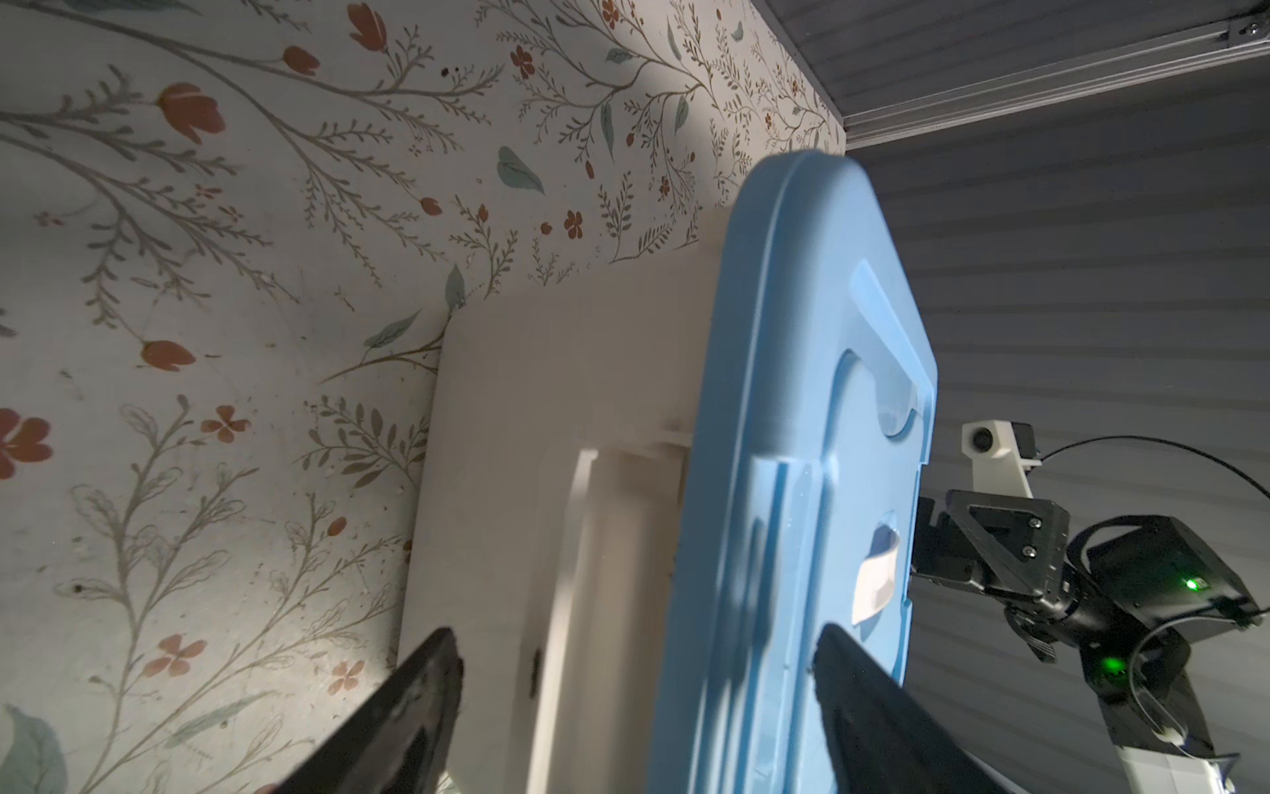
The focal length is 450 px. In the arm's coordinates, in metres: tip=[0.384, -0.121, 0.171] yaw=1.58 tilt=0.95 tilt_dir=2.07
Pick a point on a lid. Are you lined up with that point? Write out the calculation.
Lid: at (817, 384)
Where the gripper would land if lowered straight down: (631, 655)
Error right in the image ≈ 0.028 m
Error up in the image ≈ 0.053 m
Image right, in the arm's axes = (cos(yaw), sin(yaw)) = (cos(1.58), sin(1.58)) = (-0.009, 1.000)
Image up, in the arm's axes = (-sin(yaw), cos(yaw)) = (-1.000, -0.009)
Move = error right · image right + error up · image up = 0.028 · (-0.009, 1.000) + 0.053 · (-1.000, -0.009) = (-0.053, 0.028) m
Goal = tip + move = (0.384, -0.121) + (-0.053, 0.028) = (0.331, -0.093) m
Length of the move = √((-0.053)² + 0.028²) = 0.060 m
Lined up (within 0.02 m)? 0.060 ≥ 0.02, so no
